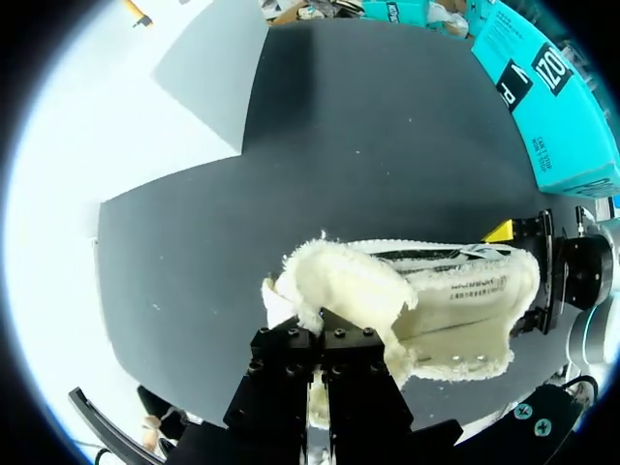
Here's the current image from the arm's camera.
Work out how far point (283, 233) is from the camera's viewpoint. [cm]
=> 18.8 cm
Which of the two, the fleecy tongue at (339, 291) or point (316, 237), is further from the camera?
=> Point (316, 237)
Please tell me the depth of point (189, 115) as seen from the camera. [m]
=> 0.111 m
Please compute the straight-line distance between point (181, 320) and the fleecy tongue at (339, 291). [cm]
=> 21.0 cm
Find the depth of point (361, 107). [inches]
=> 7.3 in
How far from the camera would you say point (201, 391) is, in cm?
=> 19.5 cm
